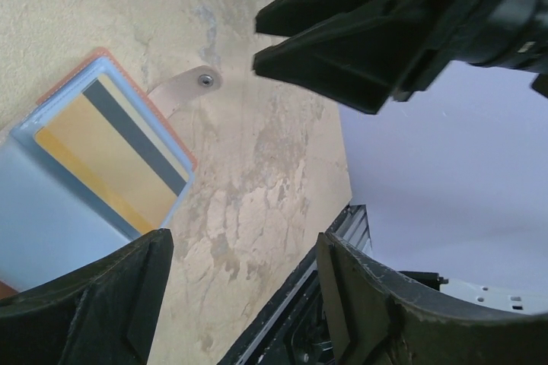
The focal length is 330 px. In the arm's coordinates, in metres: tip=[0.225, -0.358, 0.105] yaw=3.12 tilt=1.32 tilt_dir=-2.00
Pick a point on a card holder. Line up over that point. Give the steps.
Card holder: pixel (77, 182)
Where the gripper would land: (115, 245)
Gap right in the image ≈ -0.037 m
Gap up in the image ≈ 0.029 m
Image right, in the arm's axes = (cos(yaw), sin(yaw)) = (cos(3.12), sin(3.12)) = (-1.000, 0.022)
Image up, in the arm's axes = (-sin(yaw), cos(yaw)) = (-0.022, -1.000)
Move = gap right × image right + gap up × image up = -0.037 × (-1.000, 0.022) + 0.029 × (-0.022, -1.000) = (0.036, -0.030) m
New position = tip + move = (0.225, -0.358) + (0.036, -0.030) = (0.261, -0.388) m
Length of the move = √(0.036² + (-0.030)²) = 0.047 m
Already lined up (within 0.02 m)? 0.047 ≥ 0.02, so no
